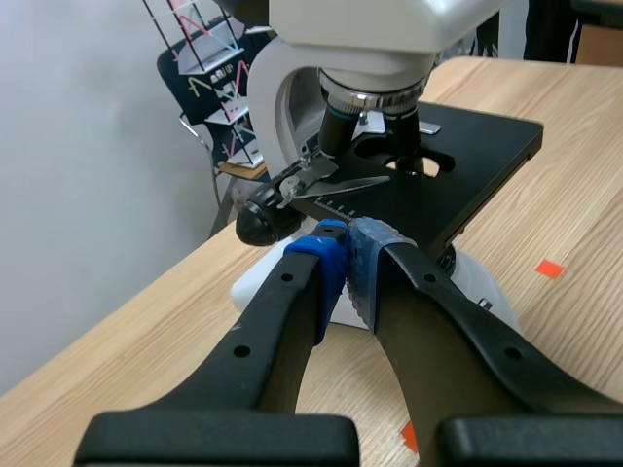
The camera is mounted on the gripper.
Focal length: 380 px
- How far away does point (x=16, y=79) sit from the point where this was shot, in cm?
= 101.2
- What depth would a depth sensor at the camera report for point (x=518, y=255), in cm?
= 40.5
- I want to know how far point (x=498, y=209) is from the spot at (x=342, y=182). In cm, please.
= 28.1
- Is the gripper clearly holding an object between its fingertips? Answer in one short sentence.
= No, the fingertips are closed together with no object clearly visible between them.
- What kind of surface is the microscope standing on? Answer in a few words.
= A light wood-grain tabletop
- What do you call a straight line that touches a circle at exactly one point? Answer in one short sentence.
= It is called a tangent.
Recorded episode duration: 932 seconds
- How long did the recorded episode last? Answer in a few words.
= 932 seconds
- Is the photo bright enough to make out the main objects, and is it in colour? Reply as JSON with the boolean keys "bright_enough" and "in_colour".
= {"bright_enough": true, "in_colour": true}
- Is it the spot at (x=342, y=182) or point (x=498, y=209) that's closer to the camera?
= spot at (x=342, y=182)
